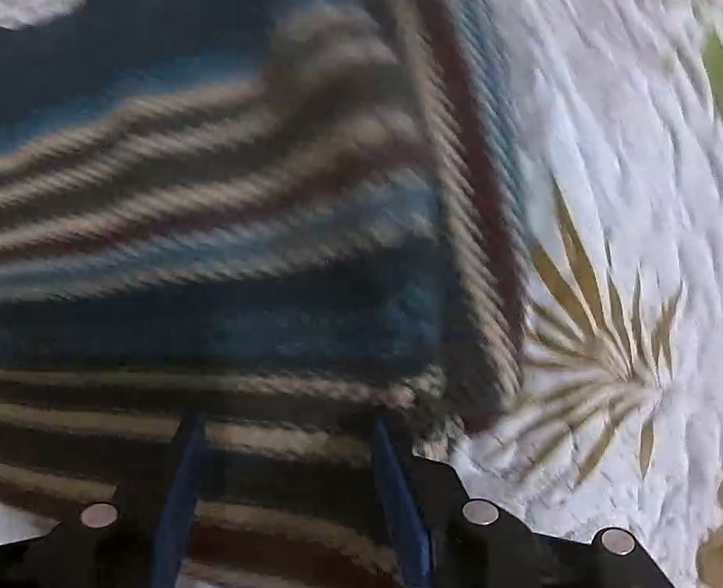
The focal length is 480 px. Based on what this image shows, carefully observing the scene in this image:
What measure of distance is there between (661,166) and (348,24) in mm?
129

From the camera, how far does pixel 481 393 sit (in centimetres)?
12.9

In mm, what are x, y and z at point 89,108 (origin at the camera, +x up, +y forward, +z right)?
(90, 189, -126)

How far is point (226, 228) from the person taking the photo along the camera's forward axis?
16.1 cm

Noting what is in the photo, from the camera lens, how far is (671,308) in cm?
14.5

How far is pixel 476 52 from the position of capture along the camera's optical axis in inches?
5.27

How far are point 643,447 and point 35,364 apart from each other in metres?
0.242

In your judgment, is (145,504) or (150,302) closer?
(145,504)

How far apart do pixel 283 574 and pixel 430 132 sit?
0.483 feet

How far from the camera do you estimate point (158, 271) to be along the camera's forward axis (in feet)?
0.538

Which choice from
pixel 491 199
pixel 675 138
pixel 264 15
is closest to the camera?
pixel 491 199

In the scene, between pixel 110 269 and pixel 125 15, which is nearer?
pixel 110 269

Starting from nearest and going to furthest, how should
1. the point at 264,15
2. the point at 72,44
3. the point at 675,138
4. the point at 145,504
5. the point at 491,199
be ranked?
1. the point at 145,504
2. the point at 491,199
3. the point at 675,138
4. the point at 264,15
5. the point at 72,44

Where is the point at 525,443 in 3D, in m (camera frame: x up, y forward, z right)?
(-0.047, 0.145, 0.054)

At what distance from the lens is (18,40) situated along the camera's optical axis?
0.225 metres

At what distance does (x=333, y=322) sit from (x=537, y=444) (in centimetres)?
7.8

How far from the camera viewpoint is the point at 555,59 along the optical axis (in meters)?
0.168

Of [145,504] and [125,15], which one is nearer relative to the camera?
[145,504]

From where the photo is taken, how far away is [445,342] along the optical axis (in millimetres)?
133

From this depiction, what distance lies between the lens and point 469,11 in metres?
0.134

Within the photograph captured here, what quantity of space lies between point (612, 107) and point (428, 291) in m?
0.112

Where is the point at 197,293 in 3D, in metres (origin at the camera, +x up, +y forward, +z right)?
(0.000, 0.160, -0.057)

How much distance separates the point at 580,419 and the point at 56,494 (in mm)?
207
